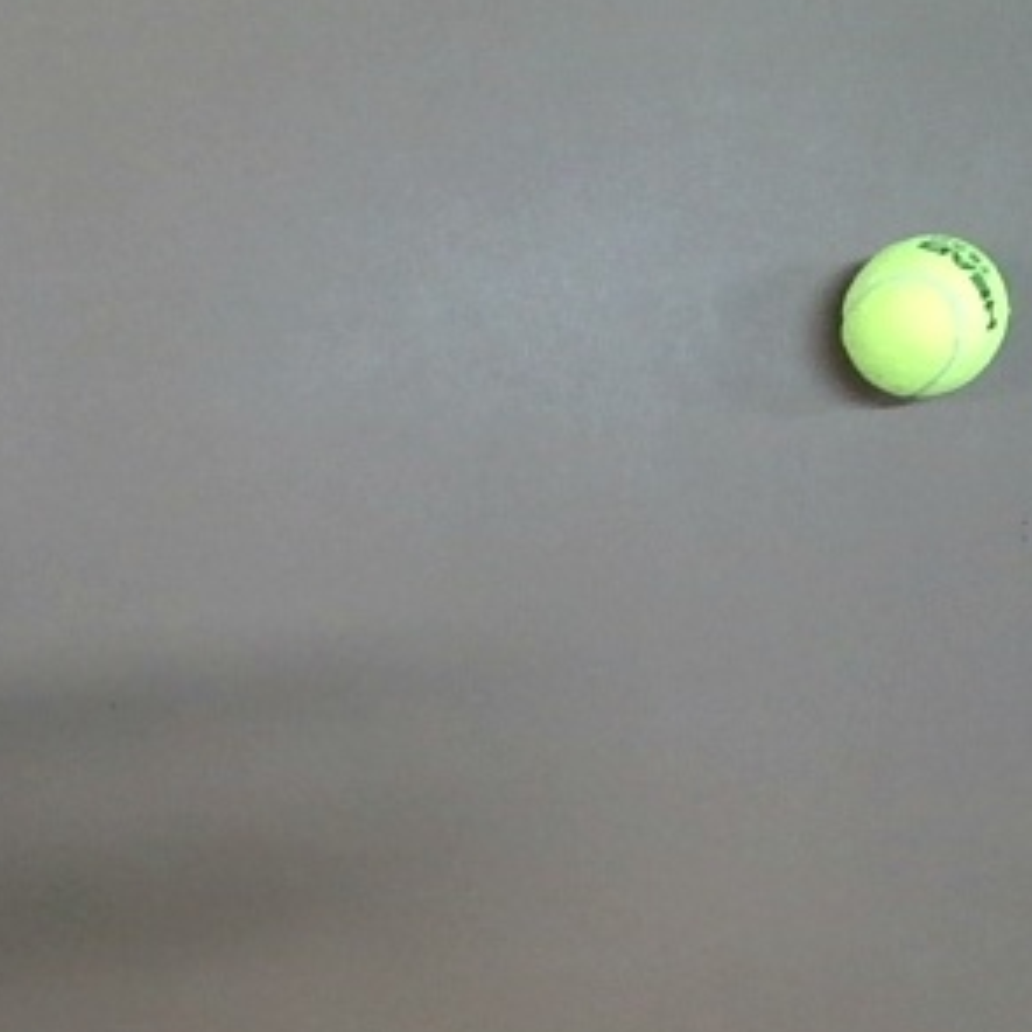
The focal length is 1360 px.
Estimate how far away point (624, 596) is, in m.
0.634
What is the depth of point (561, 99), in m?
0.595
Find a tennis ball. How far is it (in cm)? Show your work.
Position in the image: (921, 309)
Edge pixels: (844, 316), (1009, 316)
Apparent size = 1009 − 844 = 165 px
Physical size ≈ 6.5 cm
Depth = focal length × physical size ÷ apparent size = 1360 × 6.5 ÷ 165 = 53.6 cm
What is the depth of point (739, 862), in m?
0.656
